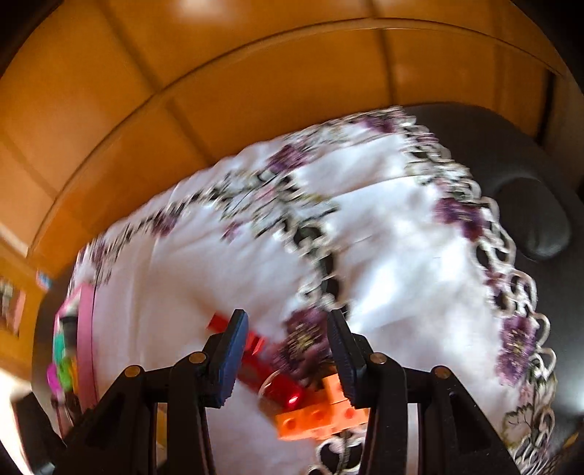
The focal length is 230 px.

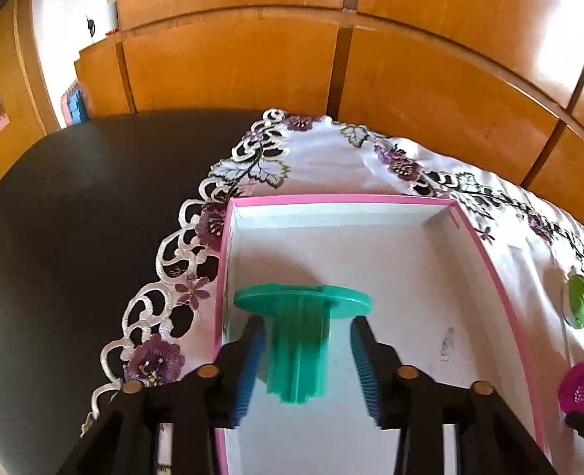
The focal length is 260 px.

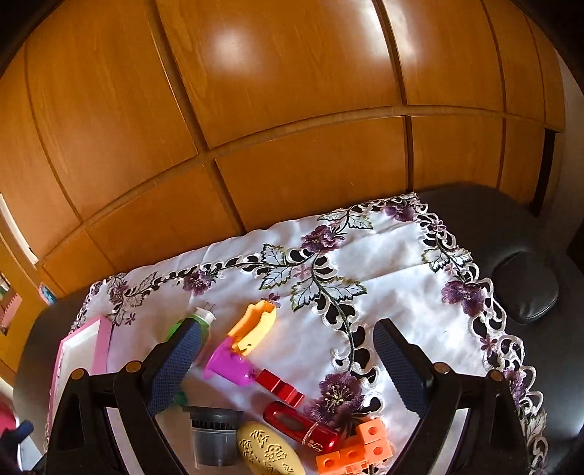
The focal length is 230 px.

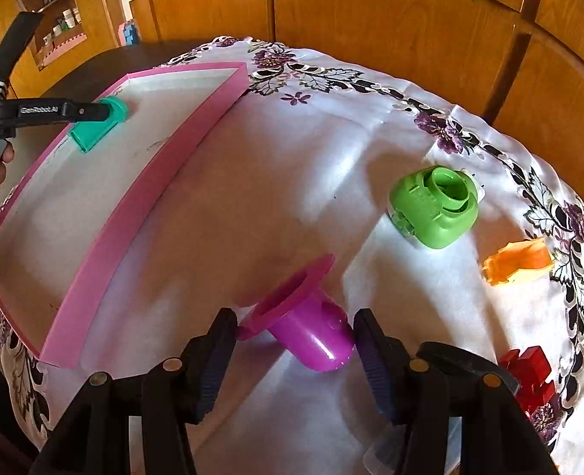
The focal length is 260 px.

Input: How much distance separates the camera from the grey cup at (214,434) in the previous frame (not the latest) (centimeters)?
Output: I'd say 13.5 cm.
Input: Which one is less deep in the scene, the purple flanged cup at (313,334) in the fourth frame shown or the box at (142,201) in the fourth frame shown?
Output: The purple flanged cup is closest.
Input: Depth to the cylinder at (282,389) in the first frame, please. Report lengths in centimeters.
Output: The depth is 13.0 cm.
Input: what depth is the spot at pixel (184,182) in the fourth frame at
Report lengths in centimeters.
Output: Around 17.7 cm.
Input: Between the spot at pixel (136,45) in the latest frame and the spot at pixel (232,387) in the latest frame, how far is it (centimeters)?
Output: Approximately 83.7 cm.
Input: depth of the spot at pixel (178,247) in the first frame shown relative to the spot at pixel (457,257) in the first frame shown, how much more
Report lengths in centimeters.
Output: The spot at pixel (178,247) in the first frame shown is 11.5 cm farther back.
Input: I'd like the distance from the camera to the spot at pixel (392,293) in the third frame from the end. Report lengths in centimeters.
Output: Roughly 16.5 cm from the viewpoint.
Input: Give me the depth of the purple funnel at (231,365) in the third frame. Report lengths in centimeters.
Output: Somewhere near 19.7 cm.
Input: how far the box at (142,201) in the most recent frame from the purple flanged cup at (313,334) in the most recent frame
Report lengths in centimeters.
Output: Just about 13.0 cm.
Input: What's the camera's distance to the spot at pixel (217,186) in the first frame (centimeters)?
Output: Close to 29.9 cm.
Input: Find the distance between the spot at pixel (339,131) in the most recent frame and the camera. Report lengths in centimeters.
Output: I'd estimate 20.7 cm.
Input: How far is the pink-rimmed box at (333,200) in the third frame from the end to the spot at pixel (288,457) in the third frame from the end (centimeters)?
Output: Looks like 17.0 cm.
